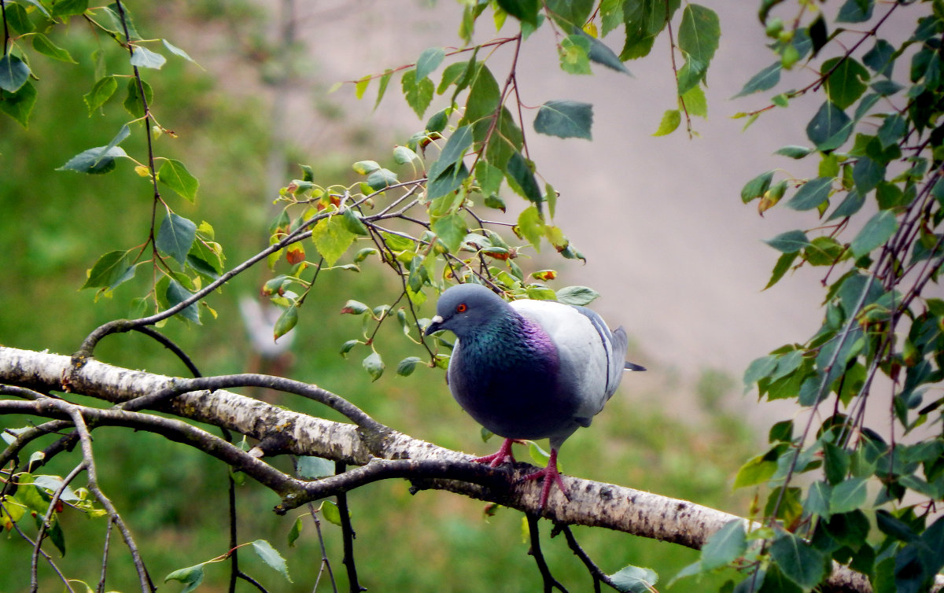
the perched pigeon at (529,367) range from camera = 82.0 cm.
